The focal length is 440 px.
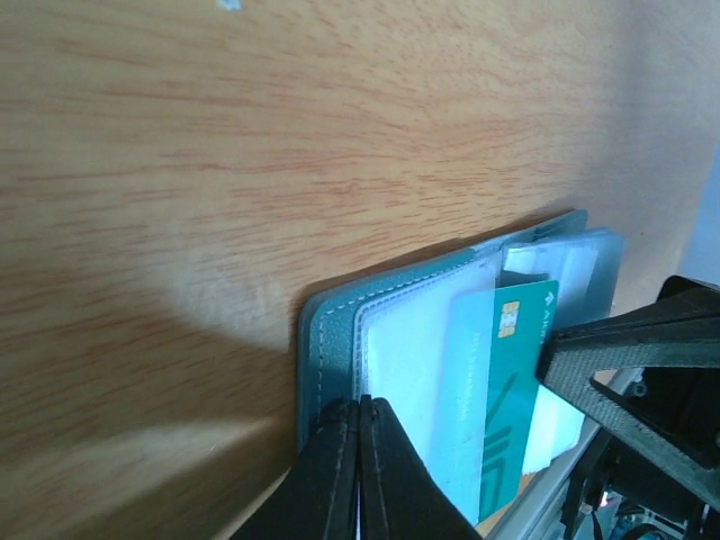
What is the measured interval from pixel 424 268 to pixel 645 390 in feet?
0.399

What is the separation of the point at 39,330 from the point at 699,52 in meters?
0.399

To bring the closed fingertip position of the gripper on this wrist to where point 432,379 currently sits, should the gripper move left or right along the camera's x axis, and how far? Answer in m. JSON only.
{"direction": "right", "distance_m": 0.019}

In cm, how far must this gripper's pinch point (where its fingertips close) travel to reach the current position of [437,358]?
2.9

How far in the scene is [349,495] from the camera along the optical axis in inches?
2.54

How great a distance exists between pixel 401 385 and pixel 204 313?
0.055 meters

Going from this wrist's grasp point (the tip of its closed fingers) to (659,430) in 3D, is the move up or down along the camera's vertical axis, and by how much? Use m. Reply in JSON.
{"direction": "down", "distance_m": 0.021}

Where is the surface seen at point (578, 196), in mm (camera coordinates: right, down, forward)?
(94, -30, 185)

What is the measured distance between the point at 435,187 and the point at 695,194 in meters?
0.515

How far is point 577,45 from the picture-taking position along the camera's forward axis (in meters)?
0.147

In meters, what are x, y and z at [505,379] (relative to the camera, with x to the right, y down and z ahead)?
(0.047, 0.036, 0.140)

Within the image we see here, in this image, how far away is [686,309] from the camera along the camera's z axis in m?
0.153

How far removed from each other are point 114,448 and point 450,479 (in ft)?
0.339

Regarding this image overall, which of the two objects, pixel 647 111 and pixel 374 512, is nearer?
pixel 374 512

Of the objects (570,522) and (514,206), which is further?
(570,522)

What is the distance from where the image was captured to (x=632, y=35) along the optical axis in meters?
0.188

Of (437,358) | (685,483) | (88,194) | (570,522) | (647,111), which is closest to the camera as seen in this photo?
(88,194)

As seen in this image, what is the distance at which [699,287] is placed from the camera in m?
0.177

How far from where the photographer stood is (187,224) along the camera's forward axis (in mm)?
62

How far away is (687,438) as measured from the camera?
150mm

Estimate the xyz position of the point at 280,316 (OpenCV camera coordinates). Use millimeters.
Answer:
(-14, 9, 79)

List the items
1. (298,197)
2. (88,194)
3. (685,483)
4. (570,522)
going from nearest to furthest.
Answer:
1. (88,194)
2. (298,197)
3. (685,483)
4. (570,522)

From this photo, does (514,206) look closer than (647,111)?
Yes

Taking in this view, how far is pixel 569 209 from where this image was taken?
0.181 meters

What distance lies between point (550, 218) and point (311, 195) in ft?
0.399

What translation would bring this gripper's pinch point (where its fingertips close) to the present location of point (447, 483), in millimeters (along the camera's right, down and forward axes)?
(27, 32, 38)

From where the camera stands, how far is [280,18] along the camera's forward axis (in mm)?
65
